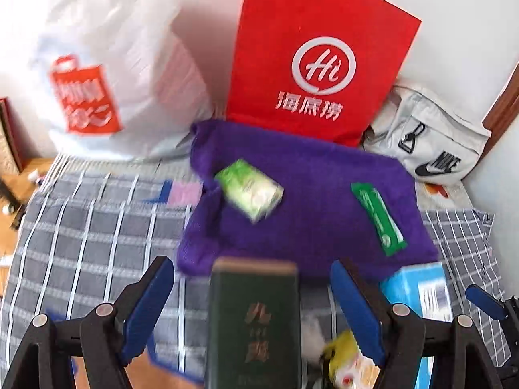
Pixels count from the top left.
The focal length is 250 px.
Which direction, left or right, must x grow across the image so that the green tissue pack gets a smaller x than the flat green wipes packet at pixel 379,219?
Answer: right
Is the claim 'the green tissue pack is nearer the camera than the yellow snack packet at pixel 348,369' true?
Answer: no
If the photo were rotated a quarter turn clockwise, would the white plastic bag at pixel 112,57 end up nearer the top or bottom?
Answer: top
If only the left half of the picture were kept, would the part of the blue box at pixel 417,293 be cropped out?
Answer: yes
